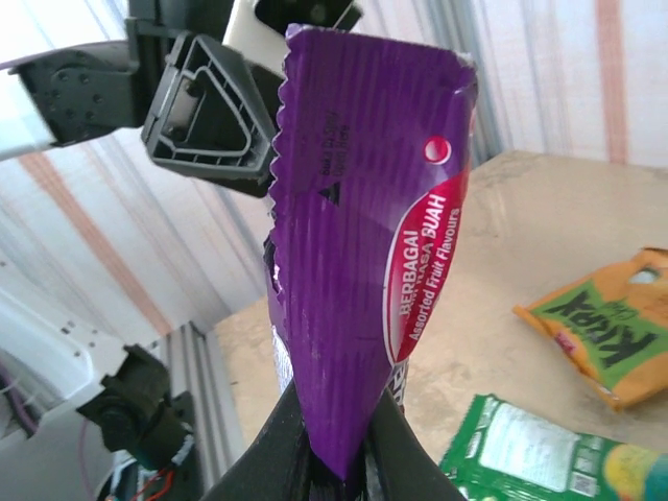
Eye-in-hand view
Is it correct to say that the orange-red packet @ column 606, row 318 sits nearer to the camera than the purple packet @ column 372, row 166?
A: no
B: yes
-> A: no
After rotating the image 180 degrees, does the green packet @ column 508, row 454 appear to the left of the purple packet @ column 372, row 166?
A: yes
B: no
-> A: yes
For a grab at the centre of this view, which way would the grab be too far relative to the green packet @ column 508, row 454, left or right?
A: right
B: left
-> B: left
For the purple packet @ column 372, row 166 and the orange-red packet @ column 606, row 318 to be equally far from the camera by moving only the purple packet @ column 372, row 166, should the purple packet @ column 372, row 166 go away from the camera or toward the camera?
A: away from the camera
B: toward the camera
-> A: away from the camera
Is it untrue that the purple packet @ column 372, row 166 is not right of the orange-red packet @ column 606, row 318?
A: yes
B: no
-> B: no
